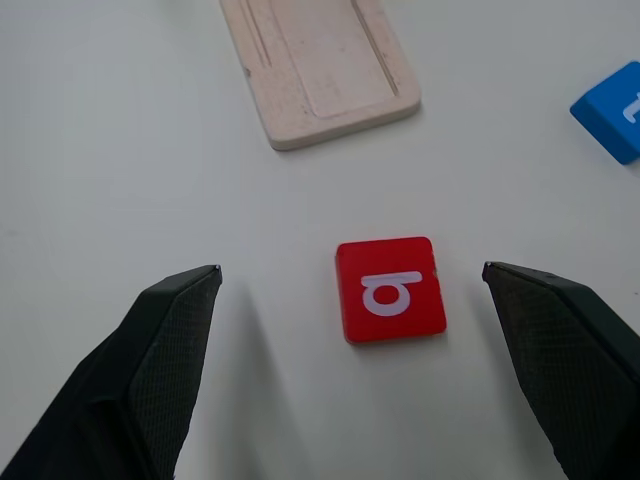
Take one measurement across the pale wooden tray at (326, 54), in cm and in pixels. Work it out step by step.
True size ≈ 6.0 cm
Opposite edges: (248, 78), (393, 34)
Size in the image = √((393 - 248)² + (78 - 34)²) = 152 px
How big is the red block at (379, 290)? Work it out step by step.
True size ≈ 2.9 cm
Opposite edges: (340, 295), (438, 283)
Size in the image = √((438 - 340)² + (295 - 283)²) = 99 px
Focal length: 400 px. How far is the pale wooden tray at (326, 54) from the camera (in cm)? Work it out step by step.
Depth = focal length × true size / size in the image = 400 × 6.0 / 152 = 15.8 cm
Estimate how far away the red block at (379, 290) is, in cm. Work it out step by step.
Depth = focal length × true size / size in the image = 400 × 2.9 / 99 = 11.7 cm
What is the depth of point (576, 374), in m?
0.068
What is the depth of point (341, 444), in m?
0.116
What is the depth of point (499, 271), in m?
0.096
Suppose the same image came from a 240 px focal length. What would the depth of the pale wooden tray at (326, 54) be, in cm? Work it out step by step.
Depth = focal length × true size / size in the image = 240 × 6.0 / 152 = 9.5 cm
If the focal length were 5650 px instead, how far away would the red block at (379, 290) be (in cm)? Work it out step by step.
Depth = focal length × true size / size in the image = 5650 × 2.9 / 99 = 165.5 cm
